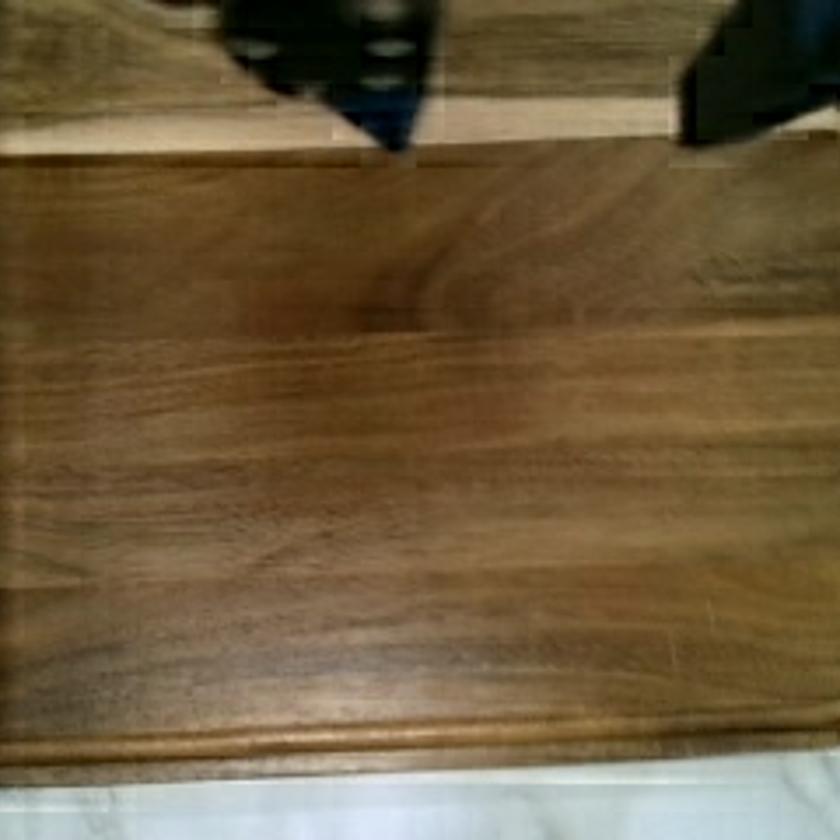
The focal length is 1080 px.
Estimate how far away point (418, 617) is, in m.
0.369
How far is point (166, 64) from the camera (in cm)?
40.9
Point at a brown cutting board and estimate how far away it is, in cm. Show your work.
Position in the image: (446, 435)
Opposite edges: (441, 152), (459, 764)
Span in pixels = sqrt((459 - 441)^2 + (764 - 152)^2) = 612 px
True span ≈ 22.0 cm
Distance from the camera = focal length * true span / span in pixels = 1080 * 22.0 / 612 = 38.8 cm
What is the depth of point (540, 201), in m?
0.403
